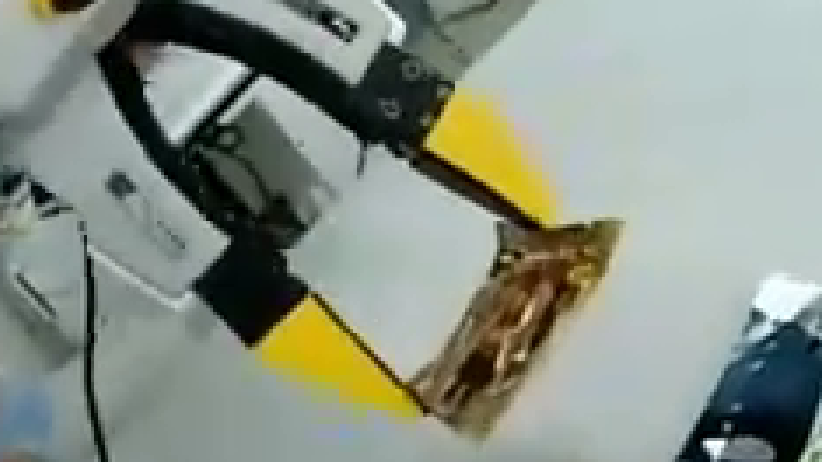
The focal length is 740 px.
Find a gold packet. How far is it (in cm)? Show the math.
Position in the image: (550, 271)
Endpoints: (452, 422), (569, 224)
Span in pixels = √((569 - 452)² + (422 - 224)²) = 230 px
True span ≈ 6.0 cm
Depth = focal length × true span / span in pixels = 740 × 6.0 / 230 = 19.3 cm
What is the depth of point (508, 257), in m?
0.206
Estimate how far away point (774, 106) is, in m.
0.319
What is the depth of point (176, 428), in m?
0.439
